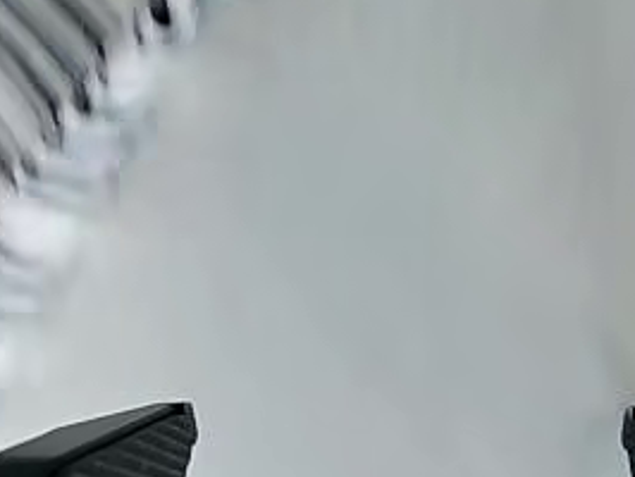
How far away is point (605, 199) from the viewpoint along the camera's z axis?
9.9cm

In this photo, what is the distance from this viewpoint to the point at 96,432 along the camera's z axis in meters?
0.078

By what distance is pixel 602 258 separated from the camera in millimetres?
98

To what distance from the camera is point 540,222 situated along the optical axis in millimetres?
104

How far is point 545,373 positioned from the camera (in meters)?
0.101

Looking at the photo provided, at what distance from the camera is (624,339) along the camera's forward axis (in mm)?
96

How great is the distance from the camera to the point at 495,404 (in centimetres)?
10.5
